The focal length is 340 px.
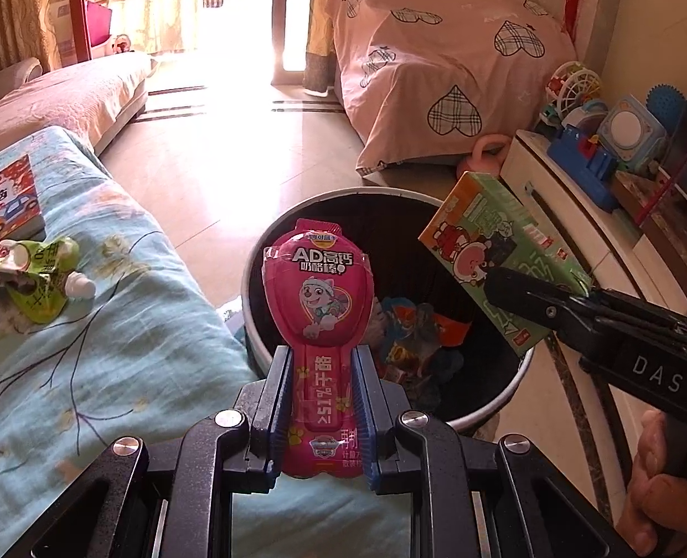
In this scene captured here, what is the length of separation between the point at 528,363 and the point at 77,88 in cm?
161.5

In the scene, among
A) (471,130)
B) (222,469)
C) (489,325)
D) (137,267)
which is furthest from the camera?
(471,130)

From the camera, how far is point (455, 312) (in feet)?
1.000

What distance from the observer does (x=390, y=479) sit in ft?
0.224

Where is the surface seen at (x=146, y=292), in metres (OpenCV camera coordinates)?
(-0.139, 0.010, 0.214)

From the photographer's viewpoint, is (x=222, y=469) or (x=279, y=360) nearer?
(x=222, y=469)

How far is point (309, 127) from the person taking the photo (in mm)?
1556

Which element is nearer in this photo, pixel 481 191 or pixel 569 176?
pixel 481 191

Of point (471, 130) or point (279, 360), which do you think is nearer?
point (279, 360)

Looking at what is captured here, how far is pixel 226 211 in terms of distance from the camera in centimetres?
107.0

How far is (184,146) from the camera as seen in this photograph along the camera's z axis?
4.390 feet

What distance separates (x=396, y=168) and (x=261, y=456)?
133.0cm

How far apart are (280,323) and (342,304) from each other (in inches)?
0.93

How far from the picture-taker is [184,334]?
196mm

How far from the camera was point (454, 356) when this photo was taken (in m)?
0.300

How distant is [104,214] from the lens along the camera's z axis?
26.5 centimetres

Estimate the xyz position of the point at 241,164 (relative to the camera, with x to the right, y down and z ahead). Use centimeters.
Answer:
(-40.6, -45.8, 127.2)

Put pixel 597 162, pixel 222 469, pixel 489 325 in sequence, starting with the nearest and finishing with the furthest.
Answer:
pixel 222 469
pixel 489 325
pixel 597 162

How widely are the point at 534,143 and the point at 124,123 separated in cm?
185.3

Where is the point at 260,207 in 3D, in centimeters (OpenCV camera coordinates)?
(-27.7, -24.0, 110.5)

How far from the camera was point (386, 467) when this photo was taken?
0.070 meters

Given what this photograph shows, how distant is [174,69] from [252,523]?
3036 mm

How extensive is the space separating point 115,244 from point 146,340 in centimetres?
10.5
